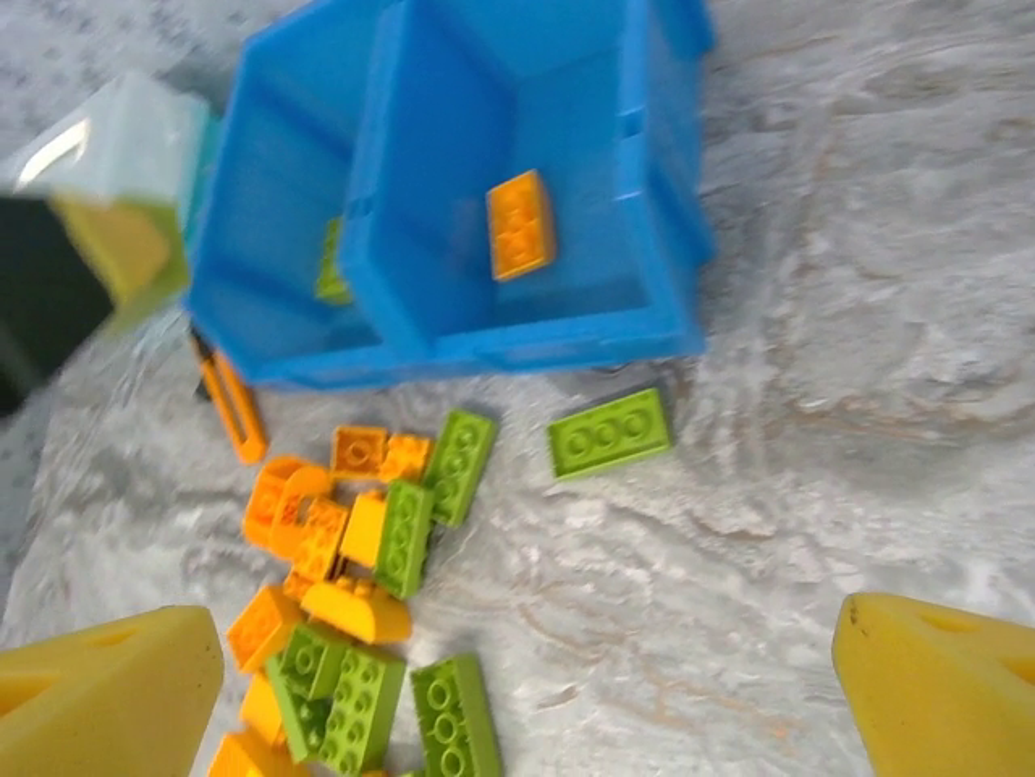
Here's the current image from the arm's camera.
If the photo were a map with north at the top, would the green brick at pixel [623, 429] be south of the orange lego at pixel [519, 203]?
Yes.
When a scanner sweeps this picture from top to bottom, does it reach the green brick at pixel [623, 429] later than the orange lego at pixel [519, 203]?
Yes.
